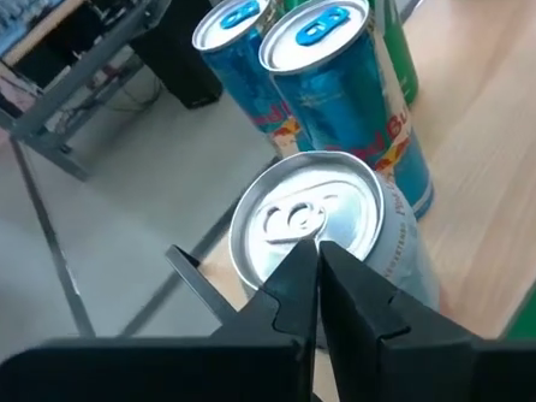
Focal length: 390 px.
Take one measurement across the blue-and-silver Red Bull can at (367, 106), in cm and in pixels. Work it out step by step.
Physical size ~ 4.7 cm
Edge pixels: (307, 132), (400, 93)
Size in the image = sqrt((400 - 307)**2 + (132 - 93)**2) = 101 px
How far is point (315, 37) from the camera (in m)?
0.162
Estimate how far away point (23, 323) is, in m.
2.054
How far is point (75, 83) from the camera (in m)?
2.321
